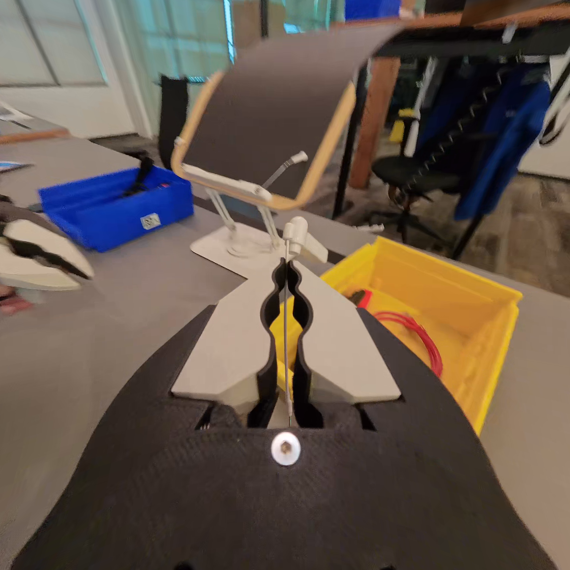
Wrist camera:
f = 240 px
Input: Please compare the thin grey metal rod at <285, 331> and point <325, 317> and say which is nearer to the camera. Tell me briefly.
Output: Point <325, 317> is closer to the camera.
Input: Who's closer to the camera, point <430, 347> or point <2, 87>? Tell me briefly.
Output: Point <430, 347> is closer to the camera.
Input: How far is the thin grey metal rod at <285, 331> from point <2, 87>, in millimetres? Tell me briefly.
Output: Approximately 5592 mm.
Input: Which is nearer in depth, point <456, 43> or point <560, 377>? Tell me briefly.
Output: Closer: point <560, 377>
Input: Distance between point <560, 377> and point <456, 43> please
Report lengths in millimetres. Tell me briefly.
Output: roughly 1539 mm
